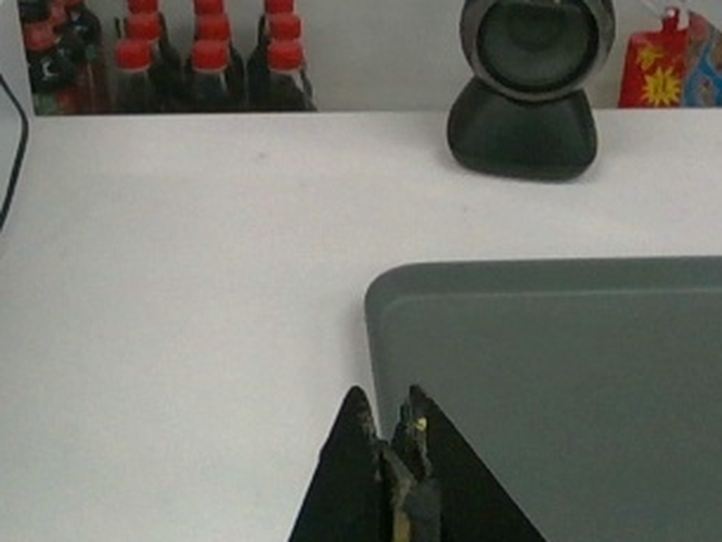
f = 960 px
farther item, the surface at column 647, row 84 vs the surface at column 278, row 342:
the surface at column 647, row 84
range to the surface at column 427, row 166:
24 in
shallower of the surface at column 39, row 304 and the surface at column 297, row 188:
the surface at column 39, row 304
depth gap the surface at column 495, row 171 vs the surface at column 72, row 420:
7 in
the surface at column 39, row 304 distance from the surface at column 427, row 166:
10 in
